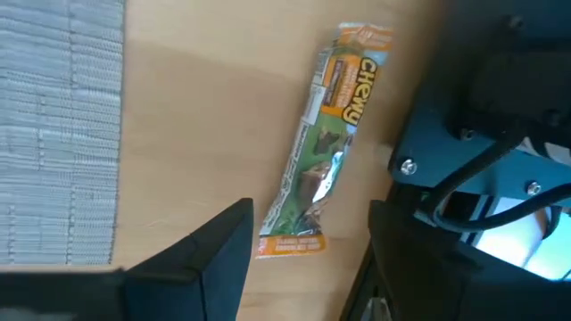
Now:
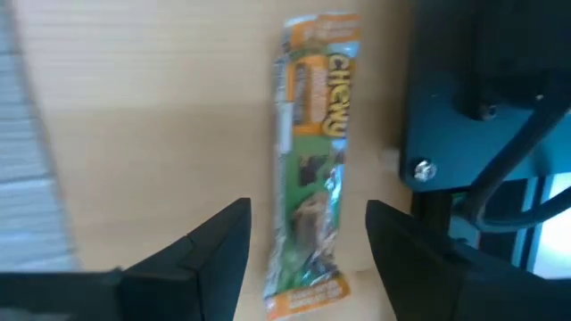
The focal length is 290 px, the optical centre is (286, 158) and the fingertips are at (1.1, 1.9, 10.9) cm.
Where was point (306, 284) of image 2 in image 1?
[294, 234]
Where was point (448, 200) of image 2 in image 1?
[417, 194]
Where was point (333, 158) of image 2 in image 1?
[343, 138]
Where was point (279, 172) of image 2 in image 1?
[300, 138]
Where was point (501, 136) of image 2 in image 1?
[467, 155]
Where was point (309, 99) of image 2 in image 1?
[339, 88]
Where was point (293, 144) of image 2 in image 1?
[317, 120]
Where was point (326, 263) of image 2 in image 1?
[313, 221]
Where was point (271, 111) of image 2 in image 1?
[305, 90]
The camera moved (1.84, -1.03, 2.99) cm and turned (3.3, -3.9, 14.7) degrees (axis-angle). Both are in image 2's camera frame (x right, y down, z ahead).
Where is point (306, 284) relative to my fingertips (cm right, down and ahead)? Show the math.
Same point in image 1: (294, 234)
Lens distortion: small
With the camera's turn undone = (294, 234) rotated by (-3.3, 3.9, -14.7) degrees = (336, 245)
Shift in y = 245 - 284 = -39 px
Pixels from centre = 245 - 158 = 87 px
Depth = (focal length * move down - pixels from centre * move ahead) / shift = (290 * (-1.03) - 87 * 2.99) / (-39) = (-298.7 - 260.13) / (-39) = -558.83 / (-39) = 14.3 cm
Right of the camera = (x - centre x) * depth / focal length = (306 - 286) * 14.3 / 290 = 1.0 cm
Down from the camera = (y - centre y) * depth / focal length = (284 - 158) * 14.3 / 290 = 6.2 cm
Offset = (right, down, depth) - fingertips = (1.0, 6.2, 14.3) - (1.1, 1.9, 10.9) = (-0.1, 4.3, 3.4) cm
Between the fingers? no
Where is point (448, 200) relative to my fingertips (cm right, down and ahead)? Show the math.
Same point in image 1: (417, 194)
Lens distortion: small
With the camera's turn undone = (417, 194) rotated by (-3.3, 3.9, -14.7) degrees = (449, 174)
Shift in y = 174 - 200 = -26 px
Pixels from centre = 174 - 158 = 16 px
Depth = (focal length * move down - pixels from centre * move ahead) / shift = (290 * (-1.03) - 16 * 2.99) / (-26) = (-298.7 - 47.84) / (-26) = -346.54 / (-26) = 13.3 cm
Right of the camera = (x - centre x) * depth / focal length = (448 - 286) * 13.3 / 290 = 7.4 cm
Down from the camera = (y - centre y) * depth / focal length = (200 - 158) * 13.3 / 290 = 1.9 cm
Offset = (right, down, depth) - fingertips = (7.4, 1.9, 13.3) - (1.1, 1.9, 10.9) = (6.3, 0.0, 2.4) cm
Between the fingers? no
